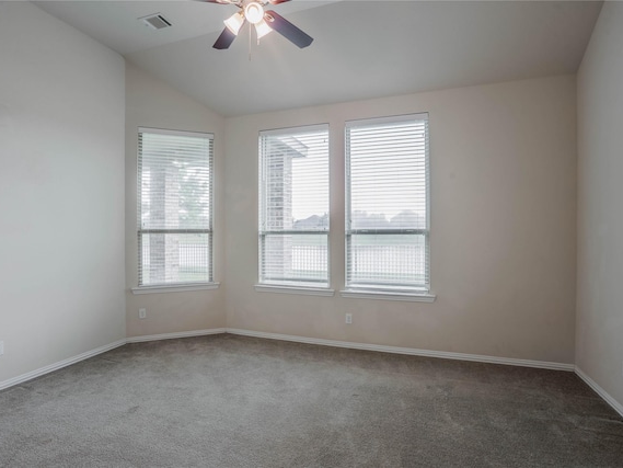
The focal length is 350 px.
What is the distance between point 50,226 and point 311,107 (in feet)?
9.79

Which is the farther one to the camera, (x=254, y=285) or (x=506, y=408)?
(x=254, y=285)

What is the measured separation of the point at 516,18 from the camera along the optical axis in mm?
2819

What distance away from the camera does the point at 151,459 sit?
1957 millimetres

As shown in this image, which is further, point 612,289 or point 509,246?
point 509,246

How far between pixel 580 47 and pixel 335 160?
7.76 ft

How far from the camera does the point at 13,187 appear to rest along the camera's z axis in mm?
2861

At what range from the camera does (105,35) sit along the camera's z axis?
3.50 metres

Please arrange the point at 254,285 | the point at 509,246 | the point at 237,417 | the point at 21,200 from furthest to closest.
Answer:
the point at 254,285, the point at 509,246, the point at 21,200, the point at 237,417

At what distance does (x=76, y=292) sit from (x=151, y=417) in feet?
5.83

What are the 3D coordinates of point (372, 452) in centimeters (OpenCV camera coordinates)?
(36, 129, 207)

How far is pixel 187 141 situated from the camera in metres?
4.27

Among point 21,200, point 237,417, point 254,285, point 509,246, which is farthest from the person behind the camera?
point 254,285

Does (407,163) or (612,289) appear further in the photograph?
(407,163)

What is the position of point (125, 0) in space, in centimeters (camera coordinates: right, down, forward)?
(-162, -203, 296)

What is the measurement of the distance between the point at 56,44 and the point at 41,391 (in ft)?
10.3

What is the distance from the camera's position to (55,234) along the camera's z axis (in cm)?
322

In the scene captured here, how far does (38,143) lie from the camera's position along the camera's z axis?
3058 millimetres

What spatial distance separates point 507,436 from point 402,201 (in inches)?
89.7

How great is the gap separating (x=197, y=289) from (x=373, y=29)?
343 centimetres

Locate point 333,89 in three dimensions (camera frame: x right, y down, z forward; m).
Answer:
(0.23, -1.57, 3.78)

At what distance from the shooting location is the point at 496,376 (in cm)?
319

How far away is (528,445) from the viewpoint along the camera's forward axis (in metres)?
2.16
